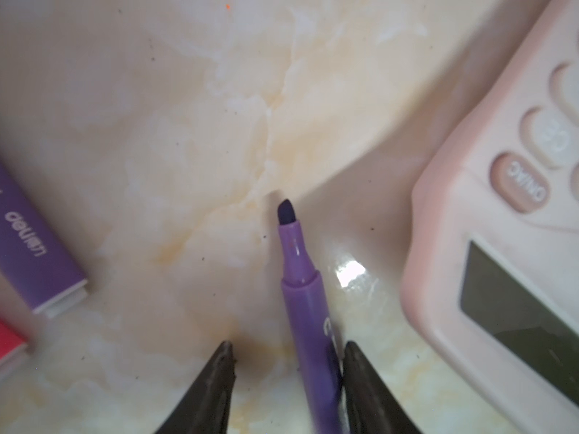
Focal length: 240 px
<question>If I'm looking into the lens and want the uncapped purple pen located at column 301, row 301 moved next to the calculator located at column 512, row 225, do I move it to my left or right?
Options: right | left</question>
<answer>left</answer>
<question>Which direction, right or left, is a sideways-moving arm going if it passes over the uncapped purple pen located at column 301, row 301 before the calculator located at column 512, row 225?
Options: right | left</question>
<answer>right</answer>
